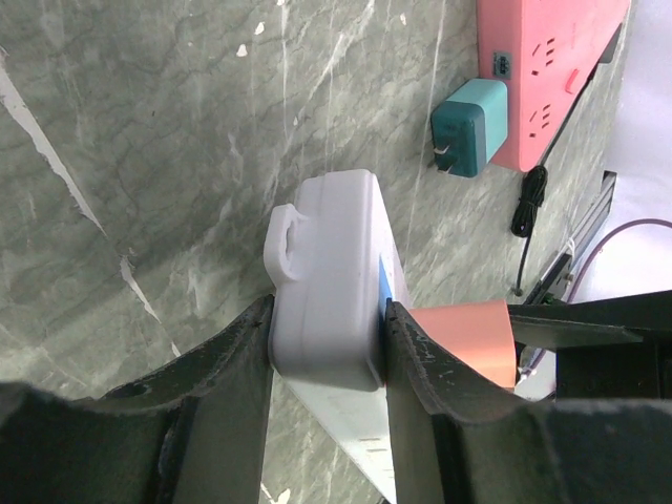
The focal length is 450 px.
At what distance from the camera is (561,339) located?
19.9cm

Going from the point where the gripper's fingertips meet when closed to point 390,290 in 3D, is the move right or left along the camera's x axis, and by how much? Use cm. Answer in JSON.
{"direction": "right", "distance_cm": 2.0}

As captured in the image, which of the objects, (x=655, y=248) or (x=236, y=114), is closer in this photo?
(x=236, y=114)

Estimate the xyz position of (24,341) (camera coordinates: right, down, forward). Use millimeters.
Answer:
(-91, 26, 134)

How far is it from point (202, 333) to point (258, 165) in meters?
0.07

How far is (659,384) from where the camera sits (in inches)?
7.55

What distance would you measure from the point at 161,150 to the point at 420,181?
0.16 metres

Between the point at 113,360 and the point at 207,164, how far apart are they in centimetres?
7.5

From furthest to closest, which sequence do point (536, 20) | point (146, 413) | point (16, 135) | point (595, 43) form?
point (595, 43) → point (536, 20) → point (16, 135) → point (146, 413)

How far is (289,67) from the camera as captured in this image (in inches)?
6.80

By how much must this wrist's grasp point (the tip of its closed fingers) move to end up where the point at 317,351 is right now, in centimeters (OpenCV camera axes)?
(-0.4, 0.9, -2.5)

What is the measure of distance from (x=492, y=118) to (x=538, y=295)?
34.7cm

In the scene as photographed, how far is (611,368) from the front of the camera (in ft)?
0.68

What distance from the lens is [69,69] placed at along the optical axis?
0.398 feet

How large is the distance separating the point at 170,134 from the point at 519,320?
15.2 centimetres

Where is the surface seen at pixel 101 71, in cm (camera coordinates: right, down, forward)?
(-6.5, -5.0, 12.7)

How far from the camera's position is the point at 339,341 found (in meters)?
0.12

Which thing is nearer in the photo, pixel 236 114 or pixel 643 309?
pixel 236 114

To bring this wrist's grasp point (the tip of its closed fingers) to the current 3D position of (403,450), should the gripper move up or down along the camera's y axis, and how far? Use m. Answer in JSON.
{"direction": "down", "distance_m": 0.021}

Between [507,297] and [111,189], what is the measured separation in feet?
1.36

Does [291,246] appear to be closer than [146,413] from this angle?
No

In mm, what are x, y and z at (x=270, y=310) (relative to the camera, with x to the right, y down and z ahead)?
(-19, 17, 131)

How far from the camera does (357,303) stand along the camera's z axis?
12.9 centimetres

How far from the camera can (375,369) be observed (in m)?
0.13

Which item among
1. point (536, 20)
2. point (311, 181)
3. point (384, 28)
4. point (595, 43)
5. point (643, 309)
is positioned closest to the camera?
point (311, 181)

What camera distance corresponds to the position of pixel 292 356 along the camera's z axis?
126 millimetres

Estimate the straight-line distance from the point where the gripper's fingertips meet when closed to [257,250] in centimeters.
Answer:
5.5
